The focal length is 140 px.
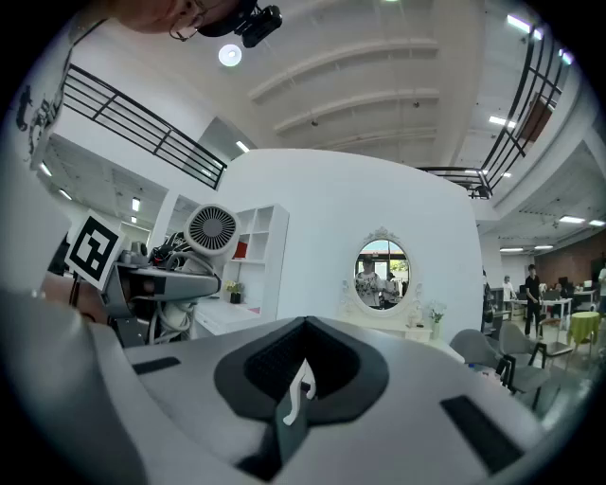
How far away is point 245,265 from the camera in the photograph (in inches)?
70.74

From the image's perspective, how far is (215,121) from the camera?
120.72 inches

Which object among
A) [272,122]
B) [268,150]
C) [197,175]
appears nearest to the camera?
[268,150]

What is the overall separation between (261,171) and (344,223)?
1.74m

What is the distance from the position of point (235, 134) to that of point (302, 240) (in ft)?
14.79

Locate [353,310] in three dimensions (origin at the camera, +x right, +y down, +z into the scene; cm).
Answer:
(39.3, 54.1, 106.6)

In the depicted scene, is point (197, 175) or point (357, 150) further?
point (357, 150)

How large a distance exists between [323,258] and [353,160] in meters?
1.16

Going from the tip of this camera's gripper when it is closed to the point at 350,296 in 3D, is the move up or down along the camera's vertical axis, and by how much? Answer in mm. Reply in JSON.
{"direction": "down", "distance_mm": 377}

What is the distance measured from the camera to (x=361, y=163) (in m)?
1.40

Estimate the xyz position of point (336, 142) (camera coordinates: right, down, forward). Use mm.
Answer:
(1128, -3606, 4437)

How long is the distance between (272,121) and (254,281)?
5.47 m

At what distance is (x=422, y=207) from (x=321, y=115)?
15.226 feet

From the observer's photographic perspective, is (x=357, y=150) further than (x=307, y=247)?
Yes

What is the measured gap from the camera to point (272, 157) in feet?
7.20

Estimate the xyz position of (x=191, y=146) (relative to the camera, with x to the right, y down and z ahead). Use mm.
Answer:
(-2712, -2328, 2499)

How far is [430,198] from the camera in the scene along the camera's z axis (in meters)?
1.00

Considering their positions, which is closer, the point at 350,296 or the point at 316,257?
the point at 350,296

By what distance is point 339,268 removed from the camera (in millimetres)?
1229

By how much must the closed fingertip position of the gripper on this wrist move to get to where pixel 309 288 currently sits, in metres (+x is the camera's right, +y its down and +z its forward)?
(0.046, 0.376, 1.219)

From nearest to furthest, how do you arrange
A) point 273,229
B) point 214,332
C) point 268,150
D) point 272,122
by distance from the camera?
point 214,332 < point 273,229 < point 268,150 < point 272,122

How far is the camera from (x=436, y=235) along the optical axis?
0.92 meters

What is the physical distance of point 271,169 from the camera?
2.10 m

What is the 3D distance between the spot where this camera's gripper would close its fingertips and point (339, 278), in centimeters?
116.8

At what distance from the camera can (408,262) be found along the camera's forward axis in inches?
38.26

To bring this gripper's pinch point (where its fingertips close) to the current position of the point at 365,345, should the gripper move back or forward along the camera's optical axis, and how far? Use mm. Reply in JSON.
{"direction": "back", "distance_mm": 45}

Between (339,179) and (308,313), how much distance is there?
141.1 centimetres
